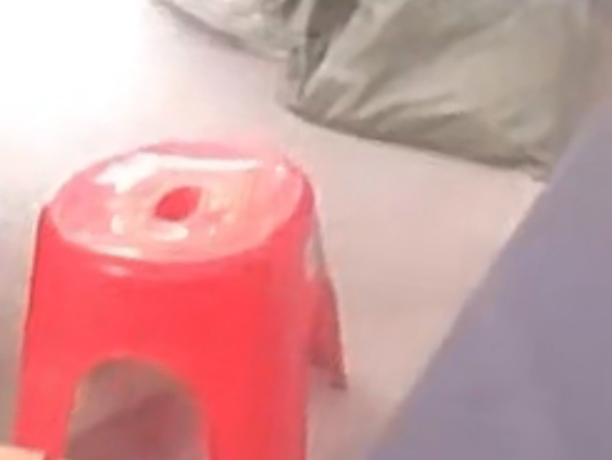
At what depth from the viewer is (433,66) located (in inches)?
82.72

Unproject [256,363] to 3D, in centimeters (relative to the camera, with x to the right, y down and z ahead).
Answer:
(-4.6, 12.5, 142.7)

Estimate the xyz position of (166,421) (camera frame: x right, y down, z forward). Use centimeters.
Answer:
(-14.3, 19.7, 158.0)

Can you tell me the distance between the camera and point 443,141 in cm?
210.1

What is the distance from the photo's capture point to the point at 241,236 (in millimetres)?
1404

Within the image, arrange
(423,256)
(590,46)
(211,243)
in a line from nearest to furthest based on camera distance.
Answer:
1. (211,243)
2. (423,256)
3. (590,46)

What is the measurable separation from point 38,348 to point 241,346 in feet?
0.61

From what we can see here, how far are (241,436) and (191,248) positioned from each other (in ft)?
0.60

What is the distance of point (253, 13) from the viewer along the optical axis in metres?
2.29

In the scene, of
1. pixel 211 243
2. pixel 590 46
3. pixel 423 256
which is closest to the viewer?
pixel 211 243

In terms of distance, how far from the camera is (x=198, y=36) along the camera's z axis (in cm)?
234.8

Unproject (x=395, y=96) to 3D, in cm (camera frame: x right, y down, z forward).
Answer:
(12.7, -18.9, 213.7)

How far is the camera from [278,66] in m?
2.27

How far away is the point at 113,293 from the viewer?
1.39 meters

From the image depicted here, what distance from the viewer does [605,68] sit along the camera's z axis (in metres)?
2.33

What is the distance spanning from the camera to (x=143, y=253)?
4.561 ft

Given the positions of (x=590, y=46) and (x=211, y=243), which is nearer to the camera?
(x=211, y=243)

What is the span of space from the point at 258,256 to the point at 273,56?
0.90 m

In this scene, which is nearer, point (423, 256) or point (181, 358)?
point (181, 358)

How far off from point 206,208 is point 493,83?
76.8 cm

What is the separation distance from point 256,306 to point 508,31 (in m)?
0.81

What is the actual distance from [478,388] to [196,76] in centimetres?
167.9
